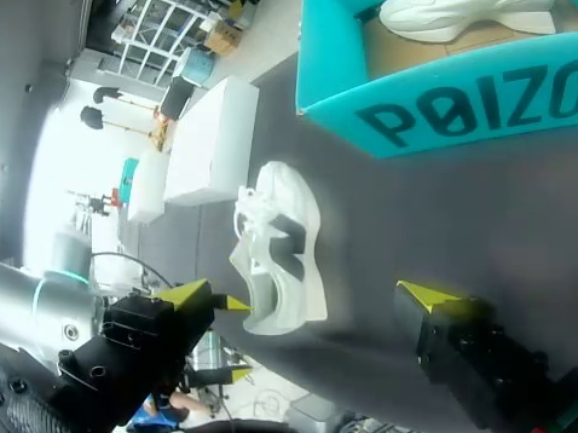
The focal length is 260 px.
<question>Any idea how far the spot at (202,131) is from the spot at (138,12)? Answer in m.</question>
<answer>4.16 meters</answer>
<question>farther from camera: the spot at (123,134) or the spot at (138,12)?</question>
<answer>the spot at (123,134)</answer>
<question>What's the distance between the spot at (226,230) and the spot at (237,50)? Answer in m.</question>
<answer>2.93 meters</answer>
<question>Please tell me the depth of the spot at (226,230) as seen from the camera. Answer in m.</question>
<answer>0.63 meters</answer>
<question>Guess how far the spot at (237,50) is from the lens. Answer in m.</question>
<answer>2.64 meters</answer>
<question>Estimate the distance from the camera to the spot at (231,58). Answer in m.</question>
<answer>2.72 meters</answer>
